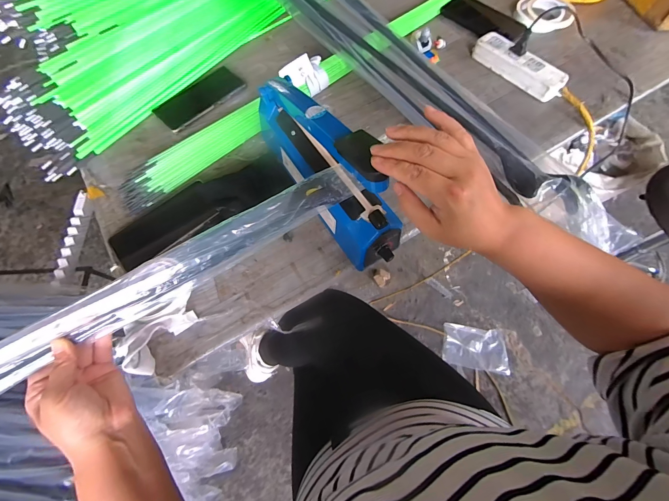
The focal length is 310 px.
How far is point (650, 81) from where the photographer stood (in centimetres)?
52.5

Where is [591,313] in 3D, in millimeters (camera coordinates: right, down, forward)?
(235, 58, 280)

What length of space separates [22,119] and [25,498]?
24.78 inches

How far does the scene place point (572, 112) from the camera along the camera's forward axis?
20.30 inches

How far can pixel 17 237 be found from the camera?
4.498 ft

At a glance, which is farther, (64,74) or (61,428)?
(64,74)

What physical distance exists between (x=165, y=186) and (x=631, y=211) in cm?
148.6

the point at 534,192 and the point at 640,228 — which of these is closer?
the point at 534,192

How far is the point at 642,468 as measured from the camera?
195 millimetres

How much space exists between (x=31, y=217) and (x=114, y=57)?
1270mm

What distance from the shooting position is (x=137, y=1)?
2.162ft

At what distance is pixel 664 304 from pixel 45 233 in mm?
1940

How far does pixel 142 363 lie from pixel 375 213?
341 mm

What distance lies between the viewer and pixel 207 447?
0.516 meters

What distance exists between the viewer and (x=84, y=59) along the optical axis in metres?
0.586

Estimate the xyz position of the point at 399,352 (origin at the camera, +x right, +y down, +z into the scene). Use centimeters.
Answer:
(11.9, 18.6, 55.8)

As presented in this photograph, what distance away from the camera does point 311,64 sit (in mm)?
531

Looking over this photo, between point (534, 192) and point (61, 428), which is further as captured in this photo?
point (534, 192)

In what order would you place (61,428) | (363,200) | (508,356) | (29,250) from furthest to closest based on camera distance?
(29,250) > (508,356) > (363,200) > (61,428)

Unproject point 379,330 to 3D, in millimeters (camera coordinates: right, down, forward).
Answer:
(84, 150, 572)

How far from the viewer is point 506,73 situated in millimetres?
555

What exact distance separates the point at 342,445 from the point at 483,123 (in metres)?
0.516

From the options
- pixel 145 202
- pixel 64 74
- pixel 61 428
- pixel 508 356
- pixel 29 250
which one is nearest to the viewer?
pixel 61 428
